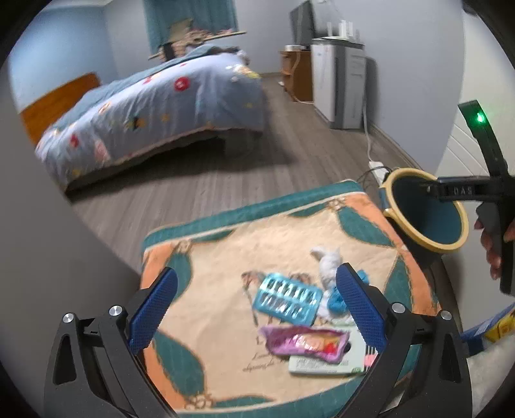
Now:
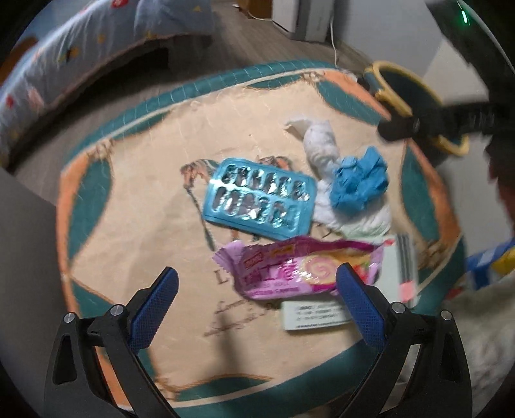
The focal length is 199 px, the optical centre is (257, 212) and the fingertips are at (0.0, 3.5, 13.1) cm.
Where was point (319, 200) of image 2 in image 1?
[322, 303]
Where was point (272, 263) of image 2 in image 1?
[287, 336]
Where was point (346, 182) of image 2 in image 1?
[337, 295]
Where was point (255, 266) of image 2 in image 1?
[278, 336]
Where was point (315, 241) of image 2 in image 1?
[310, 329]
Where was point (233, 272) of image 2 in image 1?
[266, 338]
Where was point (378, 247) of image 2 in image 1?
[343, 334]
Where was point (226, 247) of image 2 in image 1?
[265, 326]
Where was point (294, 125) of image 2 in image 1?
[314, 252]
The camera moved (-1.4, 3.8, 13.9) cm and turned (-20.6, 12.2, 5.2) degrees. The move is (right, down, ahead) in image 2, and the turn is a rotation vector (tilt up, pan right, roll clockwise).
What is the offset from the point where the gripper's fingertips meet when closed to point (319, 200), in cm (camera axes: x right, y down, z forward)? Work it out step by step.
Match in image 1: (322, 303)
Lens distortion: too large to triangulate
Depth by eye: about 17.8 cm
Right of the camera: about 5.7 cm
Down from the camera: about -1.1 cm
From the fingertips = (right, down, depth) - fingertips = (5.7, -1.1, 17.8) - (0.0, 3.5, 13.1) = (5.7, -4.6, 4.7) cm
Between the fingers? no
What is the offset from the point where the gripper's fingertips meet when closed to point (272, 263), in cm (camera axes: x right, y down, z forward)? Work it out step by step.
Match in image 1: (287, 336)
Lens distortion: too large to triangulate
Depth by eye: about 13.3 cm
Right of the camera = (x - centre x) * depth / focal length = (272 - 257) * 13.3 / 199 = 1.0 cm
Down from the camera = (y - centre y) * depth / focal length = (263 - 212) * 13.3 / 199 = 3.4 cm
From the fingertips = (right, down, depth) - fingertips = (1.0, 3.4, 13.3) - (0.0, 3.5, 13.1) = (1.0, -0.1, 0.2) cm
Between the fingers? yes
